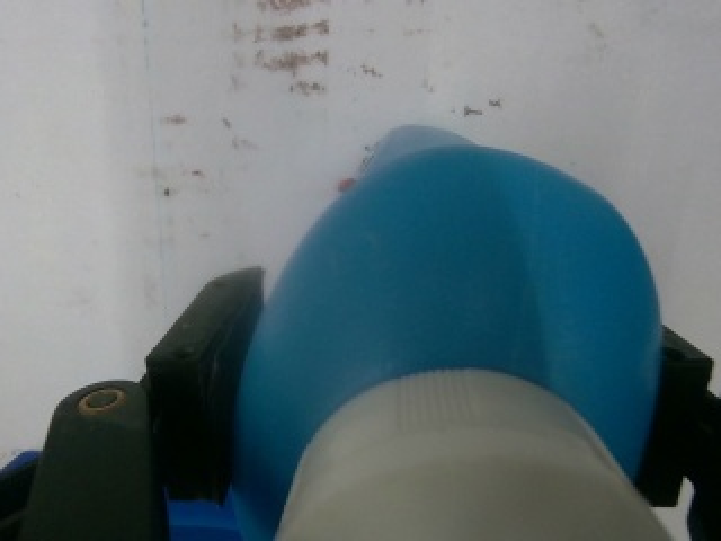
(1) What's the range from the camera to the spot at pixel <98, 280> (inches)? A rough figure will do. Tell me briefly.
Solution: Approximately 9 inches.
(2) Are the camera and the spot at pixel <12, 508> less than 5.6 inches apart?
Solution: yes
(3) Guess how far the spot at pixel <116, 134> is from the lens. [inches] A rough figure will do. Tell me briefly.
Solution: Estimated at 9 inches.
